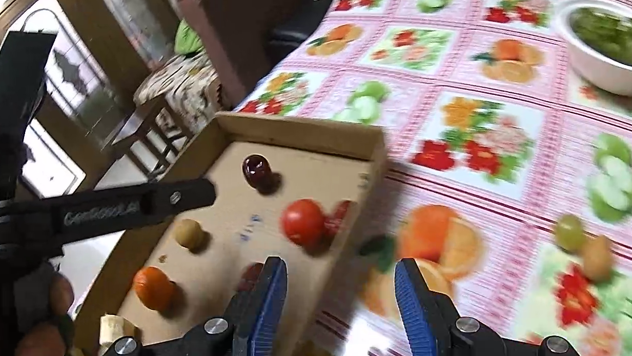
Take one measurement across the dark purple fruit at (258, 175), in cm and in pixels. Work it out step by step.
Actual size ~ 3.3 cm
Edges: (250, 155), (264, 189)
Size in pixels = sqrt((264 - 250)**2 + (189 - 155)**2) = 37 px
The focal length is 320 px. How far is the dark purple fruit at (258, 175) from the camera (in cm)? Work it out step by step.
Depth = focal length * actual size / size in pixels = 320 * 3.3 / 37 = 28.5 cm
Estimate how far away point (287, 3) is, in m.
1.325
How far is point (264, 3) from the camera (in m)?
1.235
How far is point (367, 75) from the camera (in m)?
0.343
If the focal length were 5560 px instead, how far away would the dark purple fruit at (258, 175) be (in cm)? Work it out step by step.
Depth = focal length * actual size / size in pixels = 5560 * 3.3 / 37 = 495.9 cm
